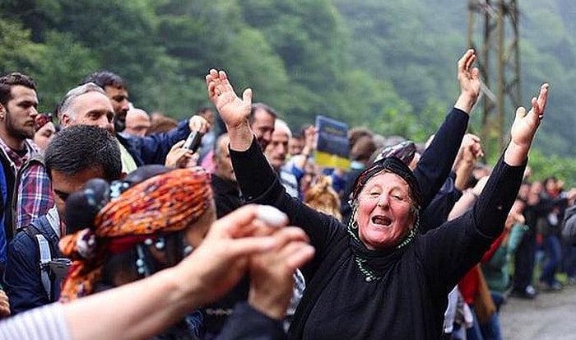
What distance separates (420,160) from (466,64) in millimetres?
510

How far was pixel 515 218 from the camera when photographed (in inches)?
287

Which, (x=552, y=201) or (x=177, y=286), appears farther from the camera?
(x=552, y=201)

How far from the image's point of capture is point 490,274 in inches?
344

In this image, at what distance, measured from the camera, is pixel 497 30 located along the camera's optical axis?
17.9 m

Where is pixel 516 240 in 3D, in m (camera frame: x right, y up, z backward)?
(3.27, -1.01, -12.95)

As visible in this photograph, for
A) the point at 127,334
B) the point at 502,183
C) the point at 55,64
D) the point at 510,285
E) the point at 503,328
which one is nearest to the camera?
the point at 127,334

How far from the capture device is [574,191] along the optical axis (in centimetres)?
951

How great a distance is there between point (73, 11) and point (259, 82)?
56.3 ft

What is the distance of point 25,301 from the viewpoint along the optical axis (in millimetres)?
3160

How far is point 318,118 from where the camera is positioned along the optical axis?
28.5 feet

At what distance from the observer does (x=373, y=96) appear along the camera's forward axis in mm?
38812

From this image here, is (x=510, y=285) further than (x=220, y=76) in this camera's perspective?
Yes

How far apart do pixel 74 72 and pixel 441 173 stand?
4855mm

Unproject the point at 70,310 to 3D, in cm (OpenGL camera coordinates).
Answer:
(-43, -28, -179)

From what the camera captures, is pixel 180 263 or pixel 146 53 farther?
pixel 146 53

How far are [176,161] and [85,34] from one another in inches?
173

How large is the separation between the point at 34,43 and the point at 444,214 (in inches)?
149

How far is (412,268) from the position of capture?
3.39 meters

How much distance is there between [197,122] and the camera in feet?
17.0

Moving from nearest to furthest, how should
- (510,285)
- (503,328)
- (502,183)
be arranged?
1. (502,183)
2. (503,328)
3. (510,285)

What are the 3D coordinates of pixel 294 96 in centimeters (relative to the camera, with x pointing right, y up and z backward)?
(22, 228, -2809)

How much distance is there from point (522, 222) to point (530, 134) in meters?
4.71
